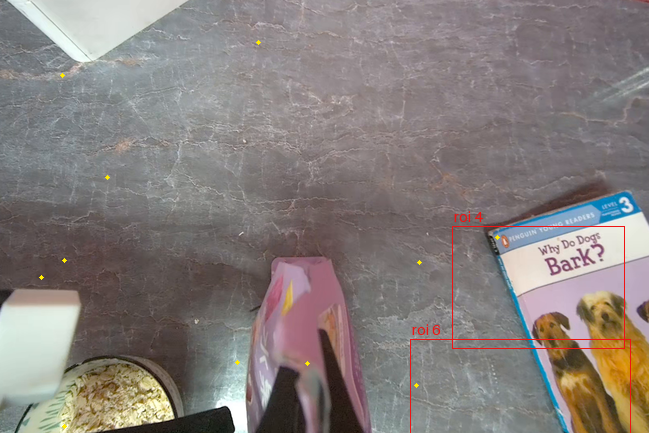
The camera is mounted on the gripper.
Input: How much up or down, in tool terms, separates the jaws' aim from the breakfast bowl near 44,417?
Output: 0.139 m down
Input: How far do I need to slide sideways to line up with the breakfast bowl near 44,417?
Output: 0.193 m left
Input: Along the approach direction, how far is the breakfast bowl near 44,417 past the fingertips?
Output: 0.045 m
